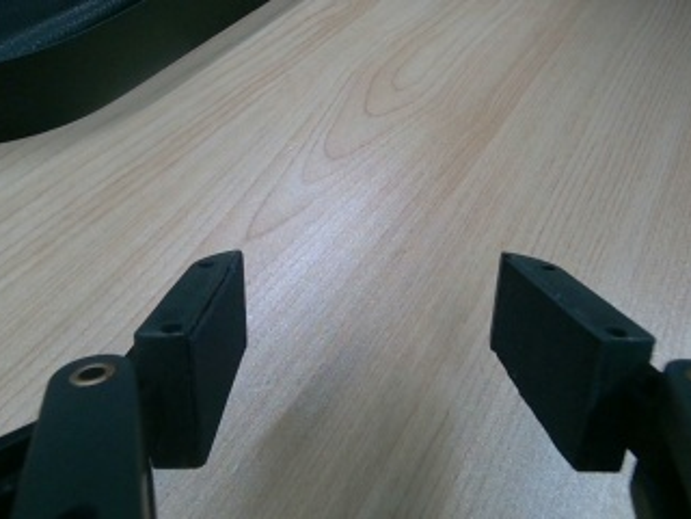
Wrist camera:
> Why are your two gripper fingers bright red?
They aren't red; both of your gripper fingers are black.
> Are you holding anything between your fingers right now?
No, the gripper is empty.
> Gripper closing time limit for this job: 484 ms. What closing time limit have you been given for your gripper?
484 ms
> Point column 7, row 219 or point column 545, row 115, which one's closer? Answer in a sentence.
Pretty sure it's point column 7, row 219.
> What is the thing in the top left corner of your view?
A dark, tray-like object with a rounded rim
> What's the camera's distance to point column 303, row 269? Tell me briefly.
14.8 cm or so.
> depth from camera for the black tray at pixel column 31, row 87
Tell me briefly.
About 16.7 cm from the camera.
